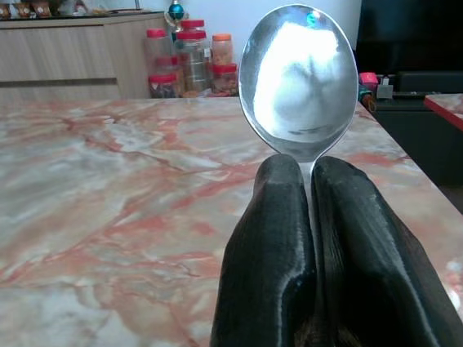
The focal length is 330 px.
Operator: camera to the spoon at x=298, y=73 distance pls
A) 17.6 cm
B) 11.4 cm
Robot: B
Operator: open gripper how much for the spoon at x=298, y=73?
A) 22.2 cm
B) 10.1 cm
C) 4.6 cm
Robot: C
